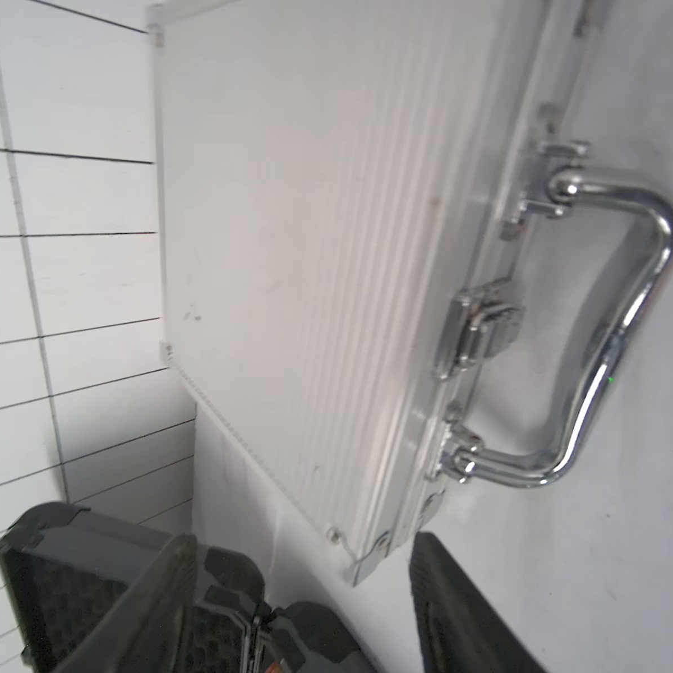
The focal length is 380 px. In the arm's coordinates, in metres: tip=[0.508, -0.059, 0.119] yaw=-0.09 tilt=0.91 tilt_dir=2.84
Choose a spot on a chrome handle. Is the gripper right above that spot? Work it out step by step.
Chrome handle: at (602, 188)
Spot straight below the gripper: (478, 437)
Offset right in the image ~ 0.020 m
Offset up in the image ~ 0.083 m
Image right, in the arm's axes = (cos(yaw), sin(yaw)) = (cos(-0.09), sin(-0.09)) = (0.996, -0.090)
Image up, in the arm's axes = (-sin(yaw), cos(yaw)) = (0.090, 0.996)
Move = offset right * image right + offset up * image up = 0.020 * (0.996, -0.090) + 0.083 * (0.090, 0.996) = (0.027, 0.081) m
Goal = tip + move = (0.508, -0.059) + (0.027, 0.081) = (0.535, 0.022) m
Length of the move = sqrt(0.027**2 + 0.081**2) = 0.085 m
Lined up (within 0.02 m)? 0.085 >= 0.02, so no
